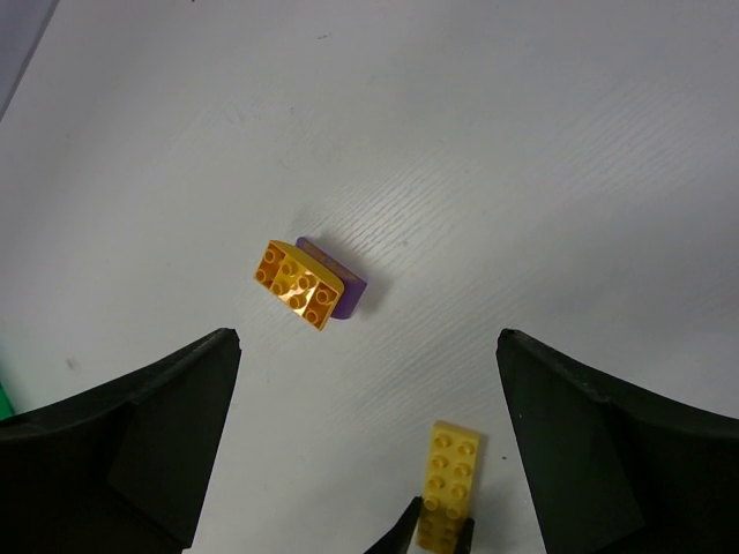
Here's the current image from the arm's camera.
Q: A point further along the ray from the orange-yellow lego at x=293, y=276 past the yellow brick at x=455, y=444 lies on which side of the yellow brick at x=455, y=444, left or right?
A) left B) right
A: B) right
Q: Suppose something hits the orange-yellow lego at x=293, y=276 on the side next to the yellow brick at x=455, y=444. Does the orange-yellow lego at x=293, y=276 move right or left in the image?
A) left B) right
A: A) left
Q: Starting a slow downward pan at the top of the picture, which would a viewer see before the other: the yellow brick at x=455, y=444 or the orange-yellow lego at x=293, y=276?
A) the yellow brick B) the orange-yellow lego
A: B) the orange-yellow lego
